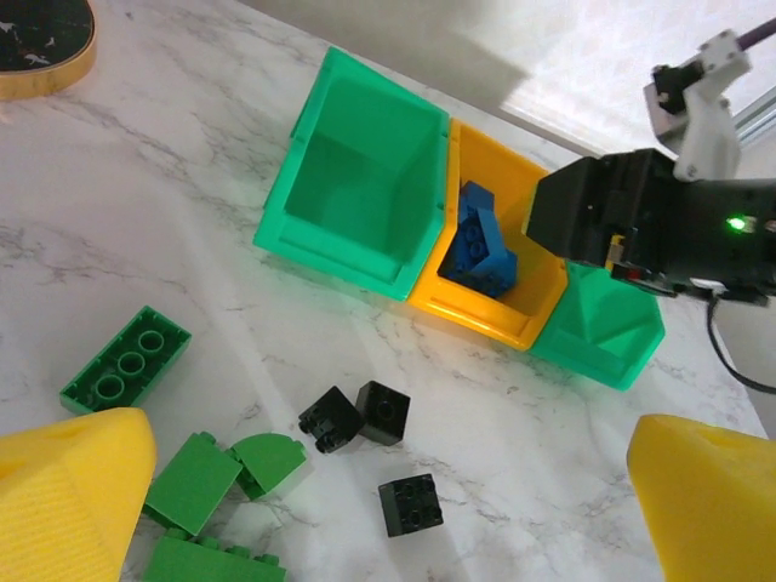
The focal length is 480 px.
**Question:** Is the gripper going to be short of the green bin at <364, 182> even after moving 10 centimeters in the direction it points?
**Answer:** Yes

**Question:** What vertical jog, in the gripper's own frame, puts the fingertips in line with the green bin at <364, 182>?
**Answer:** Move 2.4 inches down.

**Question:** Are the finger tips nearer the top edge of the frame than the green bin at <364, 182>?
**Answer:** No.

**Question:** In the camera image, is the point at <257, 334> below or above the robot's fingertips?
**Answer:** The point at <257, 334> appears above the robot's fingertips in the camera image.

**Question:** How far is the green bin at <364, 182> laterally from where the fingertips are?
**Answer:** 1.1 inches to the left, roughly.

